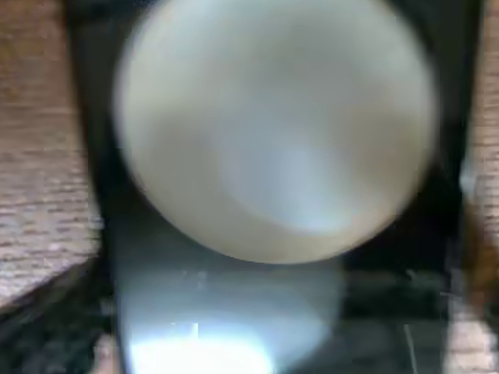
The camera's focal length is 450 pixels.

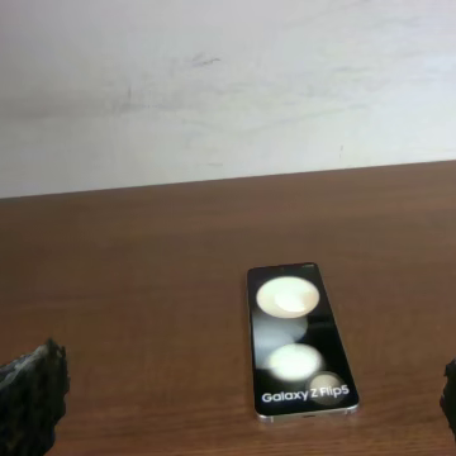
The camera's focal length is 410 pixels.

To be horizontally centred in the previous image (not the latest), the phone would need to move left.
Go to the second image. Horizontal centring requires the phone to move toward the left.
